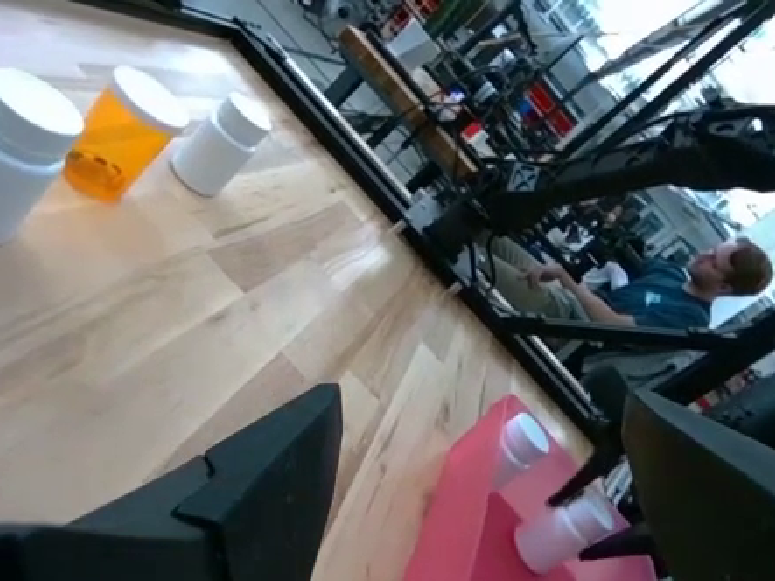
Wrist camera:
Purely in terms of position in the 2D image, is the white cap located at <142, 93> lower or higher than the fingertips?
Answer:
higher
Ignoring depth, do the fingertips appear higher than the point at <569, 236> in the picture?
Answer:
no
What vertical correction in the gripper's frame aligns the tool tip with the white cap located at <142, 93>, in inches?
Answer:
up 2.6
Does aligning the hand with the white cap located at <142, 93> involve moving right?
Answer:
no
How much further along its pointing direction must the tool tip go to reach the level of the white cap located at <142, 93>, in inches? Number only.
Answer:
9.3
